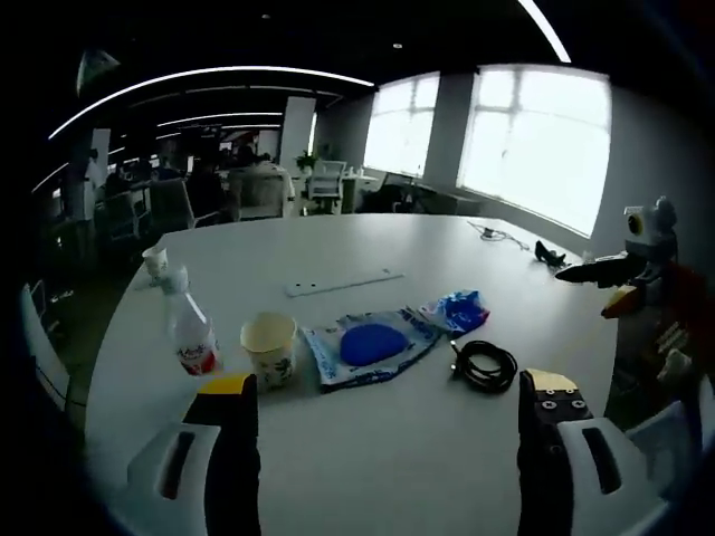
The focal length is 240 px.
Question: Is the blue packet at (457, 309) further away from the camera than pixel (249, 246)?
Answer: No.

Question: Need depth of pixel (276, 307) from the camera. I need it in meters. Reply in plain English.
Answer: The depth of pixel (276, 307) is 0.407 m.

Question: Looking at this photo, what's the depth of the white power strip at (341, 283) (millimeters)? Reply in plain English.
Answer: The distance from the camera to the white power strip at (341, 283) is 522 mm.

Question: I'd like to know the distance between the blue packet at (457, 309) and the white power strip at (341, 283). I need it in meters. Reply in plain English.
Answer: Taking depth into account, the blue packet at (457, 309) and the white power strip at (341, 283) are 0.256 m apart.

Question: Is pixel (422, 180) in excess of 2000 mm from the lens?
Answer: Yes.

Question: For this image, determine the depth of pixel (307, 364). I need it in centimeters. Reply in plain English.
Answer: The depth of pixel (307, 364) is 30.7 cm.

